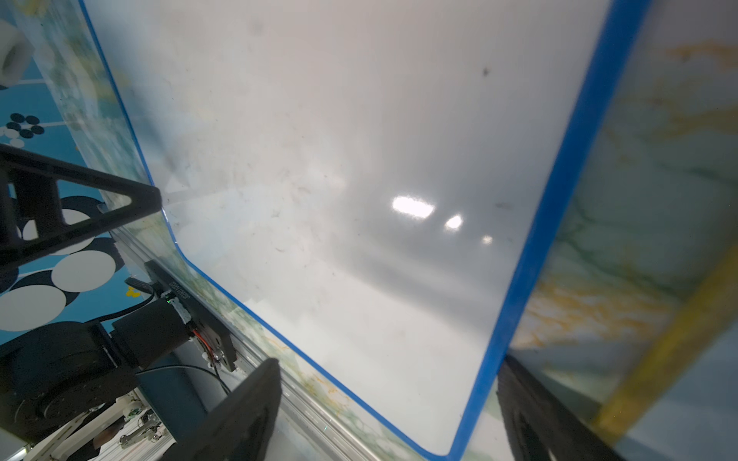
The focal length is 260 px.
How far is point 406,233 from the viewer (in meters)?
0.095

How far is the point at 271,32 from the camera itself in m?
0.090

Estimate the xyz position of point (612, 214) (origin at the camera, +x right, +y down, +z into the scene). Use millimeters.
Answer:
(56, -3, 62)

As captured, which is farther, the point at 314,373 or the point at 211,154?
the point at 314,373

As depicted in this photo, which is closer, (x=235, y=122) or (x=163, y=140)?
(x=235, y=122)

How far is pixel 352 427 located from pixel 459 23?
219mm

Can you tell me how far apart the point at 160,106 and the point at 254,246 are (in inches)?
3.86

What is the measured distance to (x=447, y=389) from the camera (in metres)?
0.115

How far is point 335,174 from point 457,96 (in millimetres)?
50

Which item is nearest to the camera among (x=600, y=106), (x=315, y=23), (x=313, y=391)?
(x=600, y=106)

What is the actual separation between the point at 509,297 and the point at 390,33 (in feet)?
0.269

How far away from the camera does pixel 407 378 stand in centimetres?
12.8

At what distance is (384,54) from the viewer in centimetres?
7.3

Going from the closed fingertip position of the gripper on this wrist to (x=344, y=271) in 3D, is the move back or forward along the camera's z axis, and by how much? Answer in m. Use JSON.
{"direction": "forward", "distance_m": 0.026}

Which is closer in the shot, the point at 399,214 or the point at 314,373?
the point at 399,214

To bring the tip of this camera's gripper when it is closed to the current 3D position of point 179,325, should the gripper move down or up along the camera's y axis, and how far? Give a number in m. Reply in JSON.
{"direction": "down", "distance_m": 0.063}

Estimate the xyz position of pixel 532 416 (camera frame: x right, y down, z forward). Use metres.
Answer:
(0.042, 0.048, 0.070)

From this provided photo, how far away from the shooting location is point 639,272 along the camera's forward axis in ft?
0.208

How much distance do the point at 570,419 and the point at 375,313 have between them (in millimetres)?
75

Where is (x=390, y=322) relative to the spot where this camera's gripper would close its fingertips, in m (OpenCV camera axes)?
(0.005, -0.010, 0.023)

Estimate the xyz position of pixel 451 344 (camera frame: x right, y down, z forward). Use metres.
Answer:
(0.030, 0.045, 0.105)

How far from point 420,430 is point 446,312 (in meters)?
0.082

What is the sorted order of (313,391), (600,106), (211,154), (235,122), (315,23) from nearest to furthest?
(600,106), (315,23), (235,122), (211,154), (313,391)

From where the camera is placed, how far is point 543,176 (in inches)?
2.60

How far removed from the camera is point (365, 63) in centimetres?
7.7

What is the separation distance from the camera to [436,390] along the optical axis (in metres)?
0.119

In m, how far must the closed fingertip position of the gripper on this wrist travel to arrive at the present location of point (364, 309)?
0.033
